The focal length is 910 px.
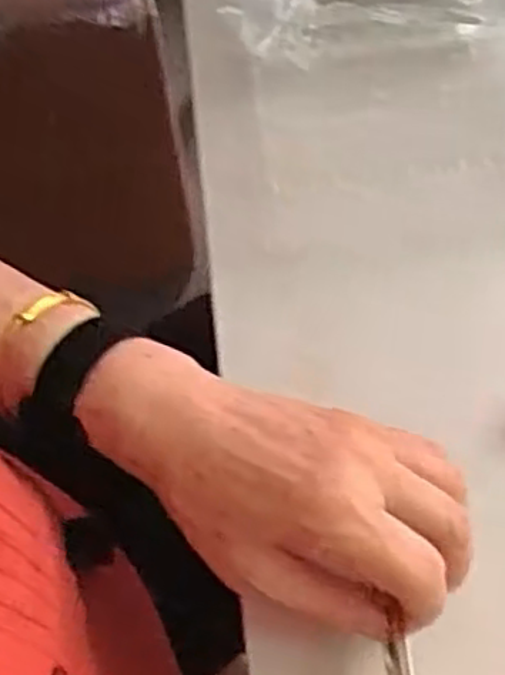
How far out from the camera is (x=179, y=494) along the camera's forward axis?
14.41 inches

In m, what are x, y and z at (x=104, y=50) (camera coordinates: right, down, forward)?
(-0.145, -0.284, 0.909)

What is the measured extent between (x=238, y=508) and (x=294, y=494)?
0.024 m

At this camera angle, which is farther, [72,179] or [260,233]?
[72,179]

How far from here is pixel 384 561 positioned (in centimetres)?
34.3

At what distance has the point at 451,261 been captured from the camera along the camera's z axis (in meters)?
0.490

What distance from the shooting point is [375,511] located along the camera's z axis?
34.6 cm

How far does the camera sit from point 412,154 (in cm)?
52.0

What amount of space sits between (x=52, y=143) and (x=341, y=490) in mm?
675

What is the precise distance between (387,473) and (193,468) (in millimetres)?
78

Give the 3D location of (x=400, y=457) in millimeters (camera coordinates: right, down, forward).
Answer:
(62, 50, 374)

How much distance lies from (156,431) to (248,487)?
0.047 metres

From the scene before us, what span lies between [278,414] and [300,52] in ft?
0.854

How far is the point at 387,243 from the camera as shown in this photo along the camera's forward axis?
0.492 m

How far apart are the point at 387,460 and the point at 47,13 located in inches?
26.69

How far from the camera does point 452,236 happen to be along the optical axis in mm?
493

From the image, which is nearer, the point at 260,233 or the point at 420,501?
the point at 420,501

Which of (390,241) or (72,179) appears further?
(72,179)

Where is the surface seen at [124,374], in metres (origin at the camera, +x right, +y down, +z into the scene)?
(-0.053, 0.016, 0.381)

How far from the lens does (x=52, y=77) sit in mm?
907

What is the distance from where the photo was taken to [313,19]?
0.545 m

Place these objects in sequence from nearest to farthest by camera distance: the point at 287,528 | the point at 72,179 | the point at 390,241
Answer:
the point at 287,528, the point at 390,241, the point at 72,179

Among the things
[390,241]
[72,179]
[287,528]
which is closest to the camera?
[287,528]
